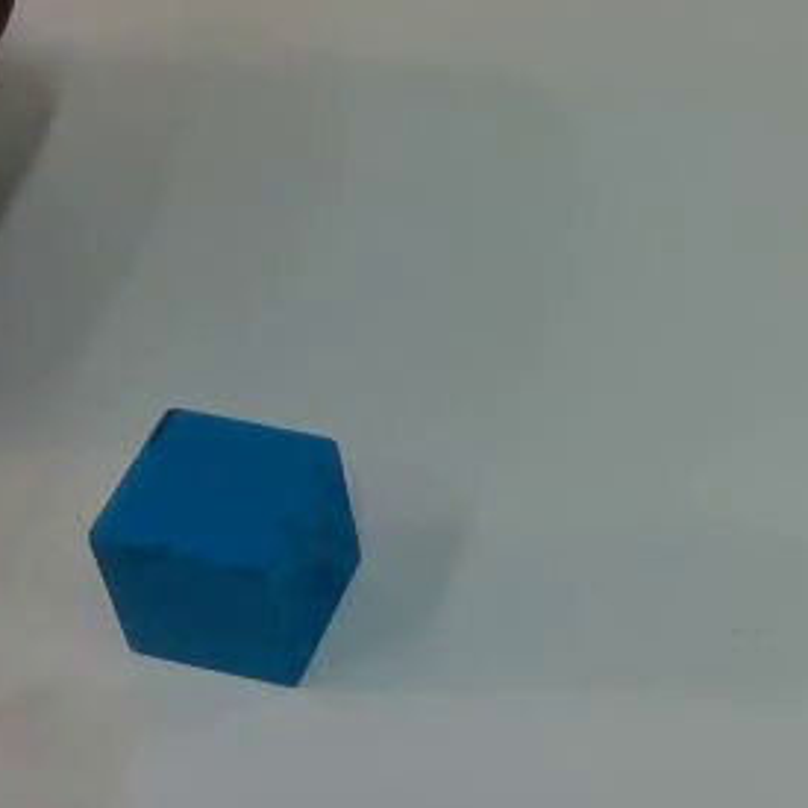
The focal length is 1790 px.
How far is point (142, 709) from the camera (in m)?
0.476
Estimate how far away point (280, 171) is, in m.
0.625
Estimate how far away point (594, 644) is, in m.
0.485
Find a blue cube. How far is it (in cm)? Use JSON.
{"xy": [227, 545], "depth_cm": 44.9}
